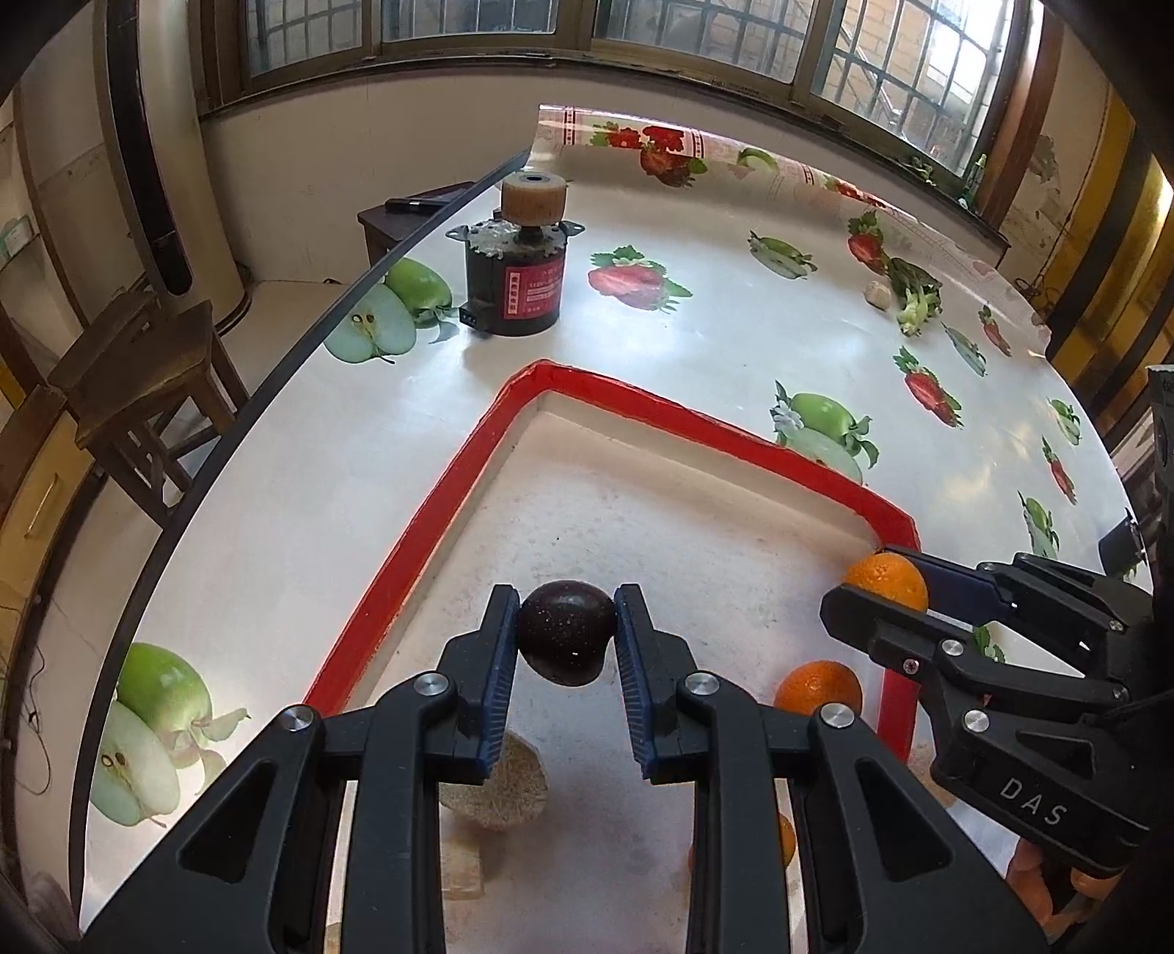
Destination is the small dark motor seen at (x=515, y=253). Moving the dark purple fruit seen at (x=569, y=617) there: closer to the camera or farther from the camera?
Farther.
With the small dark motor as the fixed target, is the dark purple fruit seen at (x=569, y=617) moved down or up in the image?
Up.
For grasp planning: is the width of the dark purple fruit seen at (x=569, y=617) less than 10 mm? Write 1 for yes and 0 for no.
0
